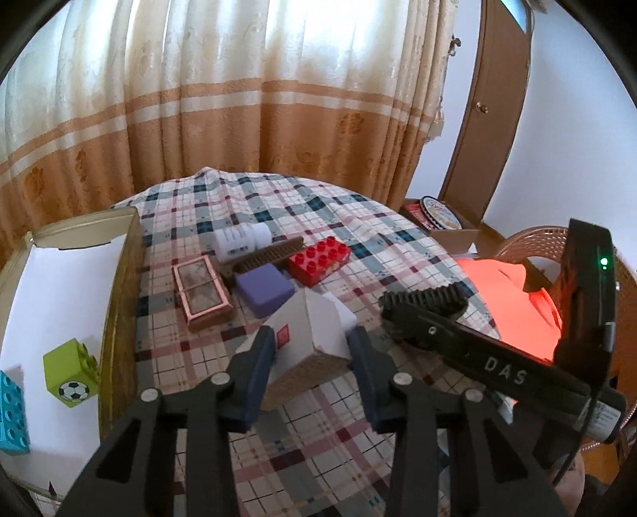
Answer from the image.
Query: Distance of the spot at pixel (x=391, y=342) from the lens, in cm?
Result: 19.3
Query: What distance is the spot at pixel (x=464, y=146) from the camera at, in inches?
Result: 40.7
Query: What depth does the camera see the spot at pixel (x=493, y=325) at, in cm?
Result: 20.7
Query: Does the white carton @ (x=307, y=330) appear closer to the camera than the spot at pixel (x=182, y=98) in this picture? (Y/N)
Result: Y
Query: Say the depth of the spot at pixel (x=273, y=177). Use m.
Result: 0.398
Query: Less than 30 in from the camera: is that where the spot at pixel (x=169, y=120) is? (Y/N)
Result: Y
